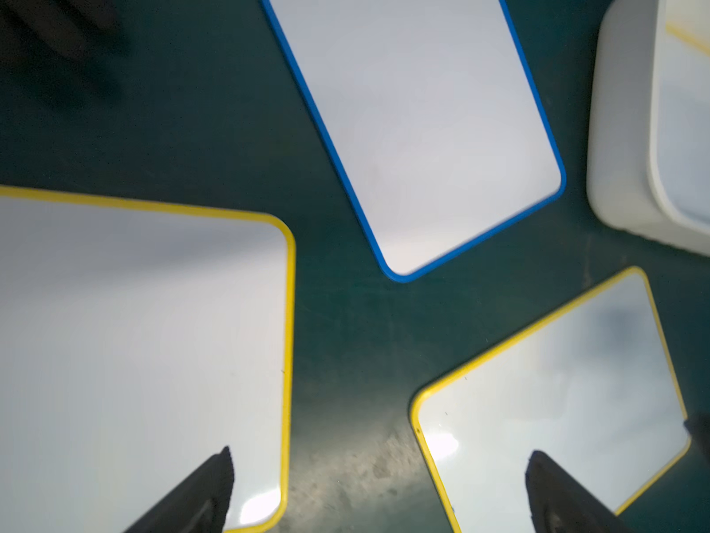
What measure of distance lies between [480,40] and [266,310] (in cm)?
28.6

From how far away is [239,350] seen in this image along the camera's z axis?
0.214 m

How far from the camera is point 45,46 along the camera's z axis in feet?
0.676

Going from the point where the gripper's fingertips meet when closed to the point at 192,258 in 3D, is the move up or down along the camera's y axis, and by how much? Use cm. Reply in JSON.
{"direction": "up", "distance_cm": 6.1}

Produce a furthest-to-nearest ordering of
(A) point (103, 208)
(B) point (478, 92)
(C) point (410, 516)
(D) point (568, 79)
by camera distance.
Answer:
(D) point (568, 79) → (B) point (478, 92) → (C) point (410, 516) → (A) point (103, 208)

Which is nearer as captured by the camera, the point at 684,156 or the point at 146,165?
the point at 146,165

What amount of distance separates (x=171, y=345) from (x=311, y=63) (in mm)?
215

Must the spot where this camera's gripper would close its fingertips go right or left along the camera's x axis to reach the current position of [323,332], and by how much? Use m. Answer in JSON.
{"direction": "left", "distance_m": 0.031}

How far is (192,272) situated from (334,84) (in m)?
0.167

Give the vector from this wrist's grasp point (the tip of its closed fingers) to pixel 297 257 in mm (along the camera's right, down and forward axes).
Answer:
(-49, -61, 136)

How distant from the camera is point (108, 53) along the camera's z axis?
0.699 ft

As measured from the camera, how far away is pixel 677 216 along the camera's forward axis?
0.215 meters

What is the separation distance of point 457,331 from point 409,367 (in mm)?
52

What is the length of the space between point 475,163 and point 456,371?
0.562 ft

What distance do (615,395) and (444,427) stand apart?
19.6cm

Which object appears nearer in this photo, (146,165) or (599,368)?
(146,165)

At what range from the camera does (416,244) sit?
24.6 centimetres

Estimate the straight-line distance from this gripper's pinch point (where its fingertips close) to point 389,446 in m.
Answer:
0.162

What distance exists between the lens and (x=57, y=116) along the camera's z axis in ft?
0.672

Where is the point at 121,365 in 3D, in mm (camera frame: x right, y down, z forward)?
(-149, 60, 200)

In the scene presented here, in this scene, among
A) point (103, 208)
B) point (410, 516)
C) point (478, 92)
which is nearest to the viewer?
point (103, 208)

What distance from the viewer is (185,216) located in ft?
0.703

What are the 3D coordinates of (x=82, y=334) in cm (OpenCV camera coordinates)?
(-16.9, 4.0, 19.8)

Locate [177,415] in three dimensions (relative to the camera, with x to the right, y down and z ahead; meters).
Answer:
(-0.118, 0.093, 0.204)

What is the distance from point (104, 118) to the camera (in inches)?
8.27

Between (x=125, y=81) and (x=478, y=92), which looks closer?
(x=125, y=81)

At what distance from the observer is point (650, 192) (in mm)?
218
